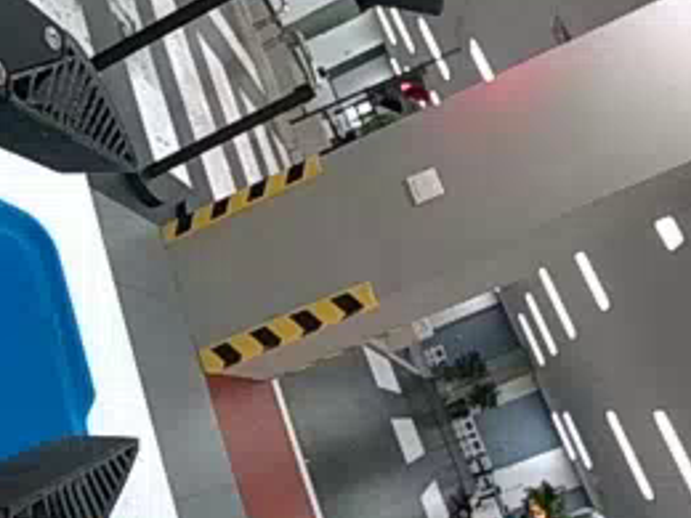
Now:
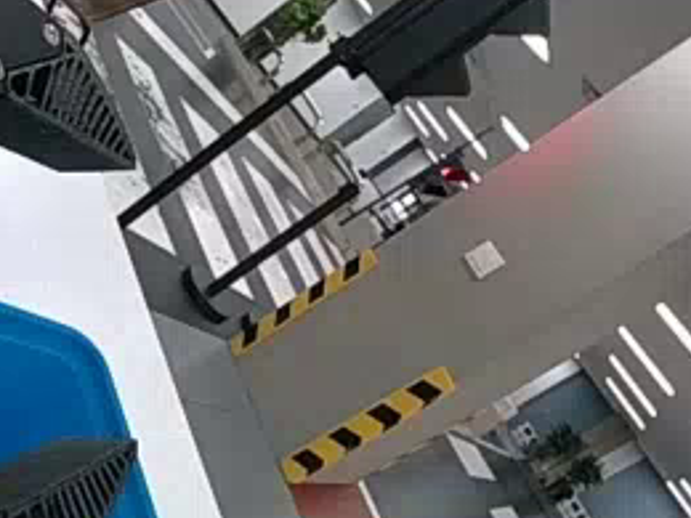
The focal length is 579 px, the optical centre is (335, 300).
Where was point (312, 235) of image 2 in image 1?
[261, 130]
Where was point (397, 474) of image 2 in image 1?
[310, 376]
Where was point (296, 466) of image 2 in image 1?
[214, 357]
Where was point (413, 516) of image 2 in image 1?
[320, 417]
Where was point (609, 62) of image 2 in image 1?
[585, 4]
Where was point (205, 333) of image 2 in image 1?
[139, 216]
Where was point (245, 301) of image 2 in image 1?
[183, 189]
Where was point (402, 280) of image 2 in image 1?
[343, 193]
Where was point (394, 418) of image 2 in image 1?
[315, 325]
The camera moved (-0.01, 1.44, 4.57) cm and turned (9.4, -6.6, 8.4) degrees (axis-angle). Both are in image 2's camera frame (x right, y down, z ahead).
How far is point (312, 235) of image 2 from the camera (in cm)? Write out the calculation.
Match in image 1: (261, 130)
Lens distortion: small
With the camera's turn undone = (261, 130) rotated by (-9.4, 6.6, -8.4) degrees = (313, 237)
Disparity in y = 237 - 235 = 2 px, too small to triangulate
Depth by eye ~ 608.4 cm
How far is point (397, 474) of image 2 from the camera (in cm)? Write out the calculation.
Match in image 1: (310, 376)
Lens distortion: small
With the camera's turn undone = (310, 376) rotated by (-9.4, 6.6, -8.4) degrees = (396, 474)
Disparity in x = 396 - 397 = -1 px, too small to triangulate
Depth by eye ~ 402.2 cm
